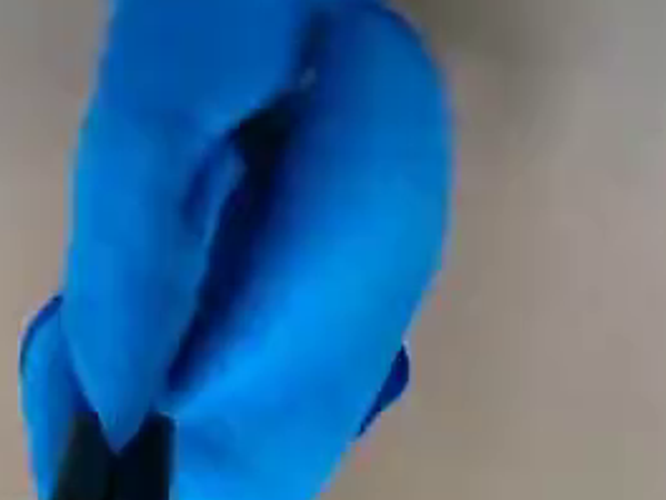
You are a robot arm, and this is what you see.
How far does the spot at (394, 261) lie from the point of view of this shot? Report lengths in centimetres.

~19.5 centimeters.

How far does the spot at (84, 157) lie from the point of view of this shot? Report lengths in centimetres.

~15.0 centimeters.

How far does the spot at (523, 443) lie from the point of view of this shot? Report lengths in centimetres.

~44.3 centimeters.

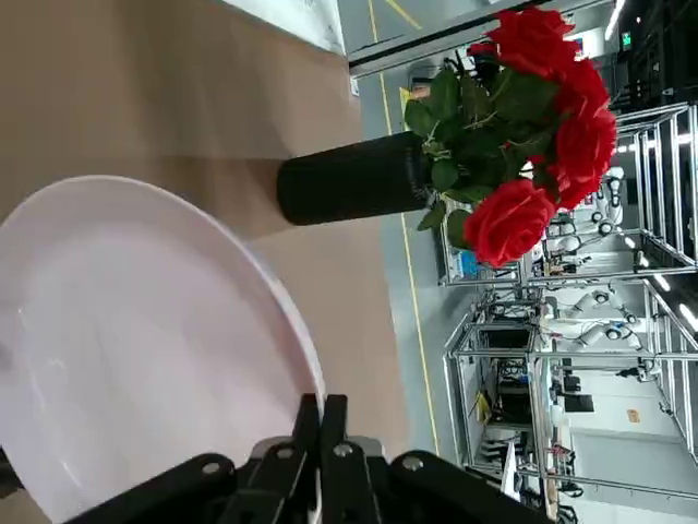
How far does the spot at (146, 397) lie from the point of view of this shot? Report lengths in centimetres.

~19.4 centimeters.

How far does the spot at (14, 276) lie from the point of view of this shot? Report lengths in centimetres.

~17.6 centimeters.

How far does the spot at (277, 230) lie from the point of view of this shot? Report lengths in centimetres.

~56.0 centimeters.

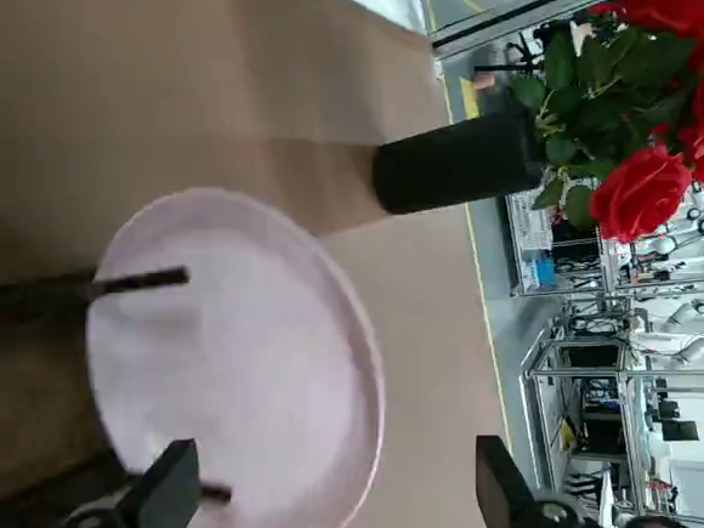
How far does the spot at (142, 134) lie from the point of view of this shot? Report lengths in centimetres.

~33.2 centimeters.

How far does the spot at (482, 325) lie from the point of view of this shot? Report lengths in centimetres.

~86.7 centimeters.

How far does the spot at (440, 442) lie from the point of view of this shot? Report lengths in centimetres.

~66.4 centimeters.

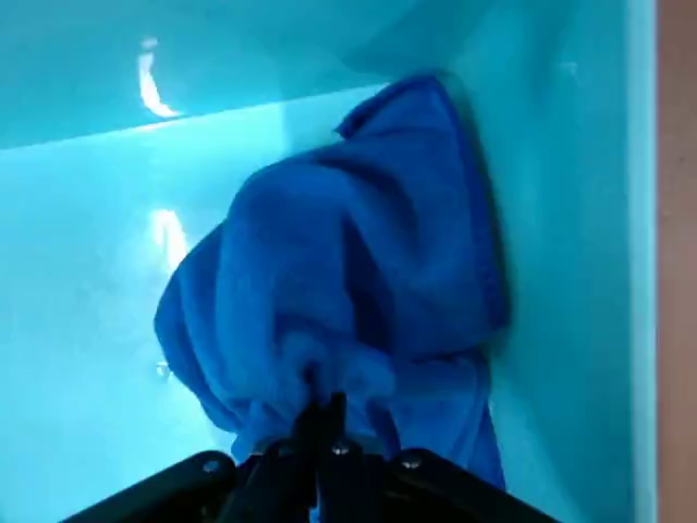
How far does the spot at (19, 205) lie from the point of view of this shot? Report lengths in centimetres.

~18.6 centimeters.

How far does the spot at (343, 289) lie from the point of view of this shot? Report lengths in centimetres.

~14.1 centimeters.

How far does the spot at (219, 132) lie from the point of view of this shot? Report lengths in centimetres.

~17.4 centimeters.

